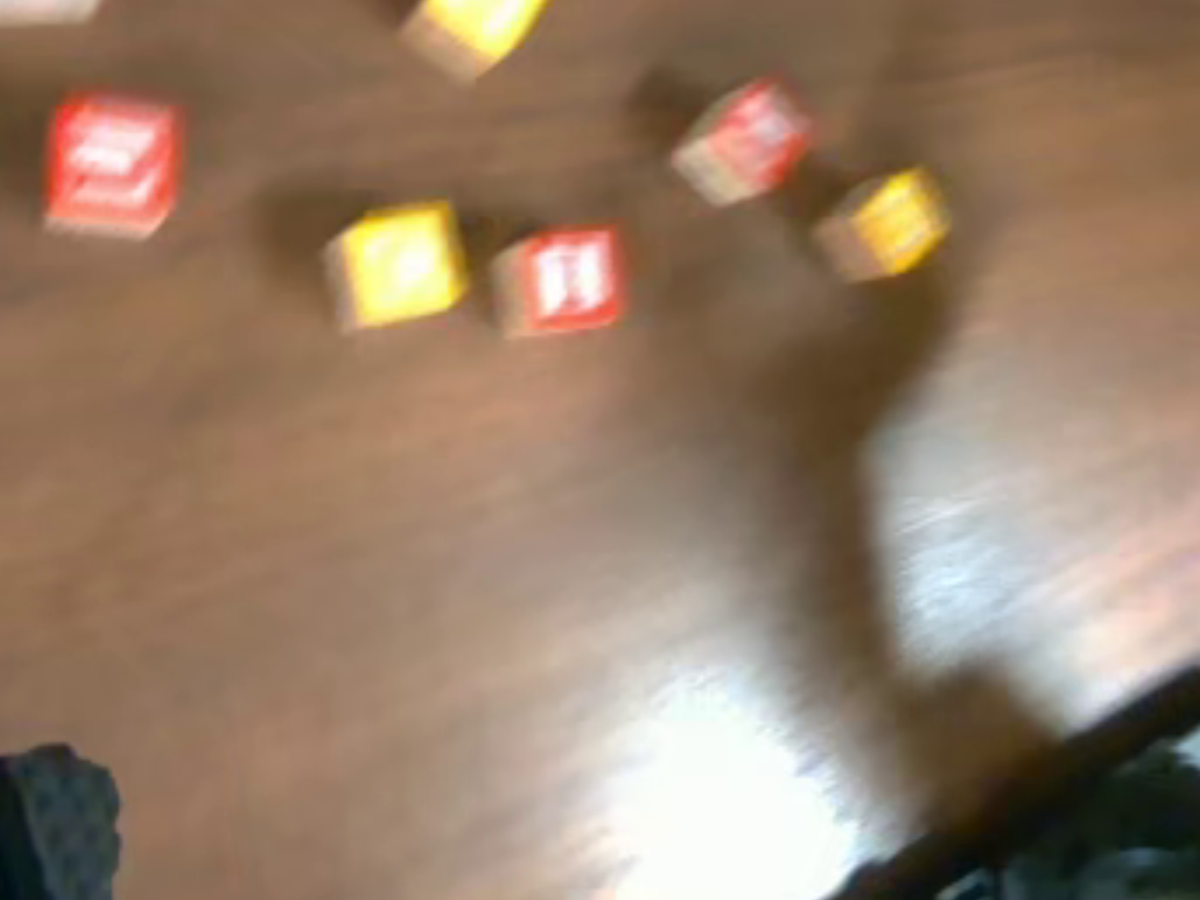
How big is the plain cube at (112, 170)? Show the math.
True size: about 3.7 cm
Endpoints: (107, 231), (120, 99)
Size in the image = sqrt((120 - 107)^2 + (231 - 99)^2) = 133 px
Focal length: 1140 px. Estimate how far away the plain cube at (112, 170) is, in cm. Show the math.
Depth = focal length * true size / size in the image = 1140 * 3.7 / 133 = 31.7 cm
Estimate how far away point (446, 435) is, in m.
0.395
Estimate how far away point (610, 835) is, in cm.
42.5
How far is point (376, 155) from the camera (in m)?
0.384
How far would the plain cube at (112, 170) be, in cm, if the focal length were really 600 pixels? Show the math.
Depth = focal length * true size / size in the image = 600 * 3.7 / 133 = 16.7 cm
